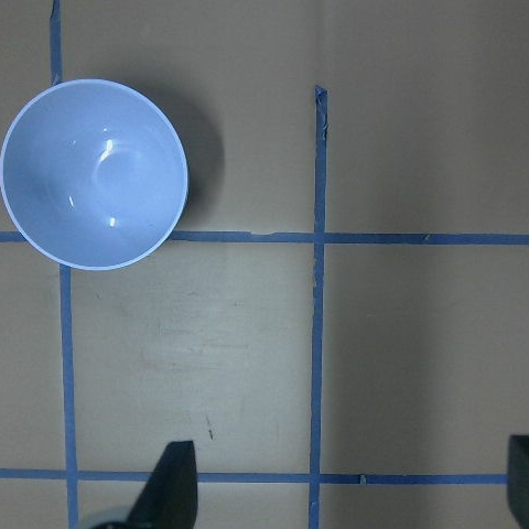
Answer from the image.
What advance is still needed to bring the fingertips level with the blue bowl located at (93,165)?
[a] 49 centimetres
[b] 31 centimetres

[b]

The blue bowl, relative to the gripper: left side or right side?
[a] right
[b] left

[b]

In the wrist cam view, is the blue bowl up or down from where the gripper points, and by how much?
[a] up 11 centimetres
[b] down 11 centimetres

[a]

